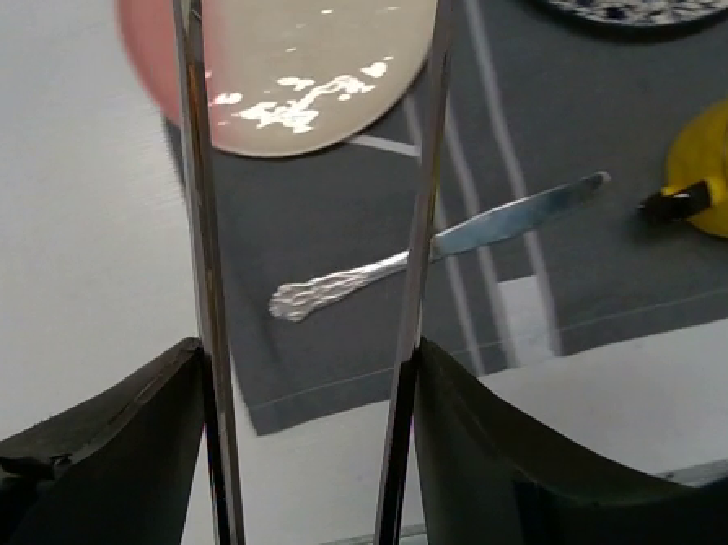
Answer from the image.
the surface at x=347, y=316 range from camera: 42.2 cm
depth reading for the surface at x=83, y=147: 42.9 cm
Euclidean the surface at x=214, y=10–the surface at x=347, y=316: 21.8 cm
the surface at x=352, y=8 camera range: 40.6 cm
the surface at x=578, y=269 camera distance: 41.0 cm
